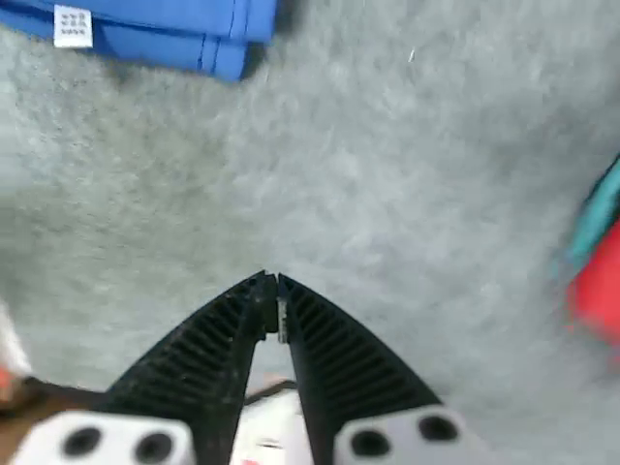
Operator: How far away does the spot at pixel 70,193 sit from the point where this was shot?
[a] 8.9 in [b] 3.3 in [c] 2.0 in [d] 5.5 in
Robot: a
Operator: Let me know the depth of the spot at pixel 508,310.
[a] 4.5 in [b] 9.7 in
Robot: b
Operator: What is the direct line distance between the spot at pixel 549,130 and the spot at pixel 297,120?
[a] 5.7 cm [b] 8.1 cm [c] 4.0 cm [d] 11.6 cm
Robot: d
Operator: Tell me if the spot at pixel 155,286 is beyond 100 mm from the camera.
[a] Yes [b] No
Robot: a
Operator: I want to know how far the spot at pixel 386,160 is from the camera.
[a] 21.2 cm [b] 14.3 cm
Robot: a
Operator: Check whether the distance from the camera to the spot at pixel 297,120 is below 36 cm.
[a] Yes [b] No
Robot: a
